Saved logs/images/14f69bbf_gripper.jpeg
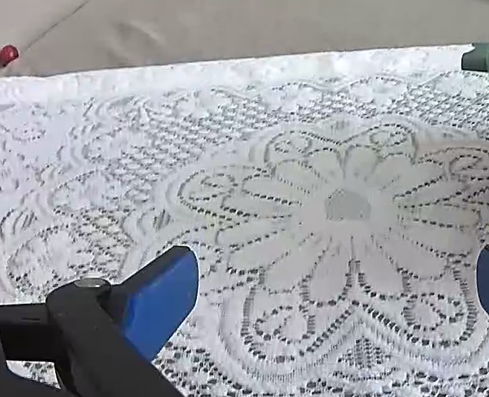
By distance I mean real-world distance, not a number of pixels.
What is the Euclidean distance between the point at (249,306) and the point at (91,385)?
8.1 in.
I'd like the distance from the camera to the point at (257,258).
12.2 in.
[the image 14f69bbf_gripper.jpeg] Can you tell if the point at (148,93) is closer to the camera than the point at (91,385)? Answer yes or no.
No.
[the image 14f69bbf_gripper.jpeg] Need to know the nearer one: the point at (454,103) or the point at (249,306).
The point at (249,306).
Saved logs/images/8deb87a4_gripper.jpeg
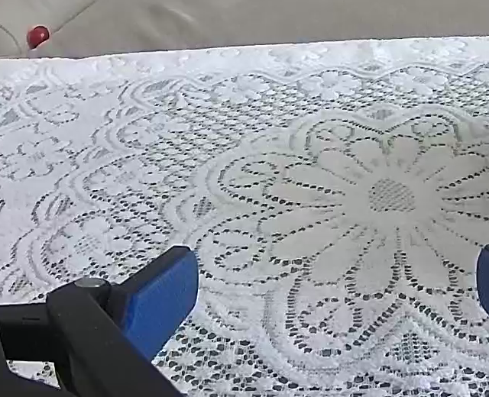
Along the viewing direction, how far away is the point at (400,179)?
13.5 in.
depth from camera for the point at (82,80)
22.0 in.
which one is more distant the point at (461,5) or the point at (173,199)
The point at (461,5).
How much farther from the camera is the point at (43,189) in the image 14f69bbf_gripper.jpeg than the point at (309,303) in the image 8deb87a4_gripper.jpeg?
5.2 in.
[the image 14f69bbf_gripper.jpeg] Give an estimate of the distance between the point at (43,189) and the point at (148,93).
6.7 in.
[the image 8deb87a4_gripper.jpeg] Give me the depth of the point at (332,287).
10.9 in.
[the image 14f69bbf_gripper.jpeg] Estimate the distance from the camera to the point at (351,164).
14.8 in.
